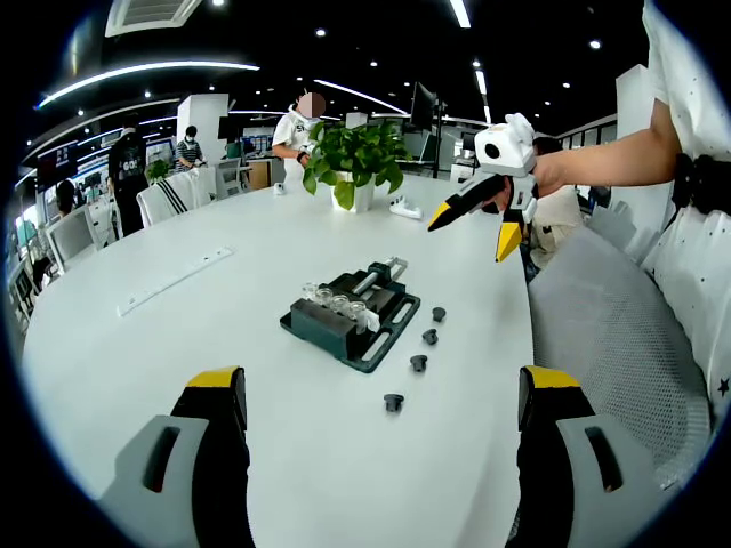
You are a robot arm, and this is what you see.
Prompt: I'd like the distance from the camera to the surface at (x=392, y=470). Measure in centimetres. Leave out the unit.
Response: 14.2

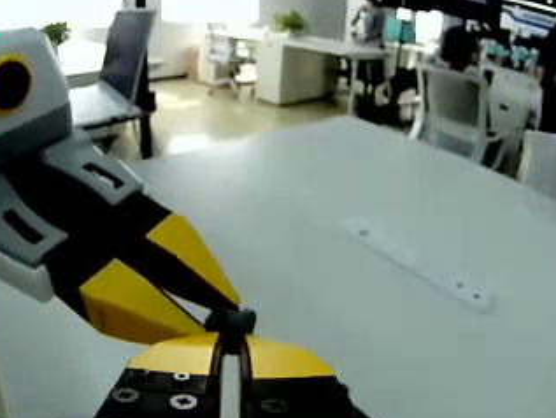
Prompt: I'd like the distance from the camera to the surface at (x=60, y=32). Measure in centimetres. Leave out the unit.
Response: 239.7

